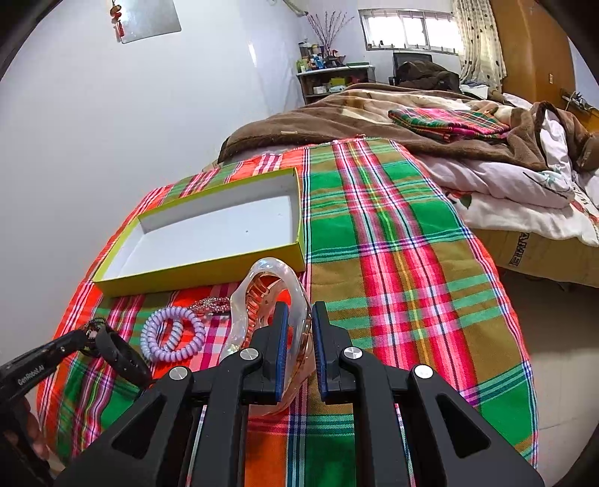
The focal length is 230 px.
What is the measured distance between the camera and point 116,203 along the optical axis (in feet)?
2.460

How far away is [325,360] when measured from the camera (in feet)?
0.235

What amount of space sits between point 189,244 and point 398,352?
25.5 centimetres

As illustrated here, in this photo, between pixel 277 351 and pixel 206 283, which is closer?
pixel 277 351

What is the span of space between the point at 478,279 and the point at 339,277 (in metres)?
0.121

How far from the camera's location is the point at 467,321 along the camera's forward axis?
12.6cm

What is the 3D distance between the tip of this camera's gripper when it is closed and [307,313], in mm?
21

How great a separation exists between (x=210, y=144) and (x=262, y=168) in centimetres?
103.7

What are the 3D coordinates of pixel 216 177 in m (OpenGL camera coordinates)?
(-0.157, 0.141, -0.407)

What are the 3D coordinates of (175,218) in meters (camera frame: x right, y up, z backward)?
(-0.191, 0.052, -0.322)

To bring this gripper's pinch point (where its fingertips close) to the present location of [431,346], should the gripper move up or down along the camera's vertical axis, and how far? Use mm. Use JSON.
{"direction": "down", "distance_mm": 27}

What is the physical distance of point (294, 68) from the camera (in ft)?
5.799

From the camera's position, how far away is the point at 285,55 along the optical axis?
5.204 feet

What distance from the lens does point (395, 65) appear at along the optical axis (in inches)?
64.74

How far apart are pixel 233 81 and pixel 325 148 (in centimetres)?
131.0

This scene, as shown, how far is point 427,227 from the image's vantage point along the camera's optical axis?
0.197m

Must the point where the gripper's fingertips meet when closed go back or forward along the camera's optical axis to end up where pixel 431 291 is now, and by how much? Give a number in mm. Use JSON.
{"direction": "forward", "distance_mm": 24}

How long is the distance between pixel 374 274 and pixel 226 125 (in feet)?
4.719

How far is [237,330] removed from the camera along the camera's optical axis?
11.5 centimetres

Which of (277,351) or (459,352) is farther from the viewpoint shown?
(459,352)

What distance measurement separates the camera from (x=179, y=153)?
3.299ft

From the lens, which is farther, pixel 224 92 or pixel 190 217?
pixel 224 92

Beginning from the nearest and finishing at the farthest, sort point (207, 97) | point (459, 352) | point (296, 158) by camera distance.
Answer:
1. point (459, 352)
2. point (296, 158)
3. point (207, 97)

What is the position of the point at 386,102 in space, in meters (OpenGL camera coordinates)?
(0.359, 0.608, -0.745)

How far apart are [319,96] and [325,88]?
107 millimetres

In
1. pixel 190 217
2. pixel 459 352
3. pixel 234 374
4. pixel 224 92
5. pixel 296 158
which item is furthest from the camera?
pixel 224 92

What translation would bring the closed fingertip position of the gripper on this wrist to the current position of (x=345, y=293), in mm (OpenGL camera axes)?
(35, 4, -43)
